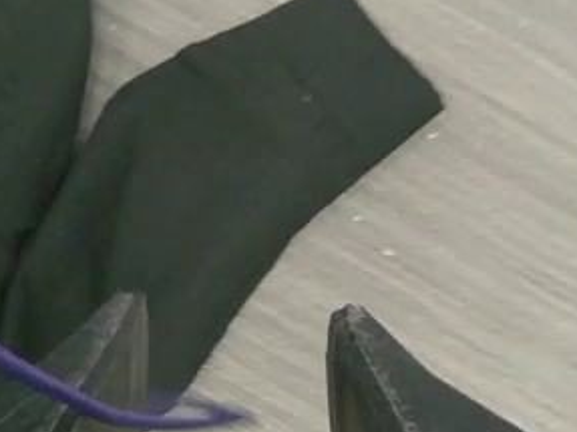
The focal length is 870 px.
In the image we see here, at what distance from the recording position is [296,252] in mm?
409

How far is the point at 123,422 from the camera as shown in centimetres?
12.4

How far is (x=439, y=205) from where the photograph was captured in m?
0.424

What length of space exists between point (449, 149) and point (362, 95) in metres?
0.053

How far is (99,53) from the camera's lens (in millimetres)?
419

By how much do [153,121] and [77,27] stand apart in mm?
55

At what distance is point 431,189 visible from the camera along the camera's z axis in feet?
1.396

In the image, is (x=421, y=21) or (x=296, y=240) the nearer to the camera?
(x=296, y=240)

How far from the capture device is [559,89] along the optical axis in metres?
0.448

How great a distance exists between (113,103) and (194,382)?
134 mm

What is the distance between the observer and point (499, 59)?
1.470 feet

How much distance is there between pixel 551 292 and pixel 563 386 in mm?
45

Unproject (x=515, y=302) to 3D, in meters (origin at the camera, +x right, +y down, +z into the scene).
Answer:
(0.107, 0.041, 0.418)

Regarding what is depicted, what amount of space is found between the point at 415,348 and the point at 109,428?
30.9 centimetres

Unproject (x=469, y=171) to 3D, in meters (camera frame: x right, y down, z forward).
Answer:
(0.088, -0.022, 0.431)

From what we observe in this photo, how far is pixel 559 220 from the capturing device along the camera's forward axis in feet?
1.415

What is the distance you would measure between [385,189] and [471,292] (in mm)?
63

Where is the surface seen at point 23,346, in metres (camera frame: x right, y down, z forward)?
(-0.109, 0.054, 0.352)

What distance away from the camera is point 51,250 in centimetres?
36.3
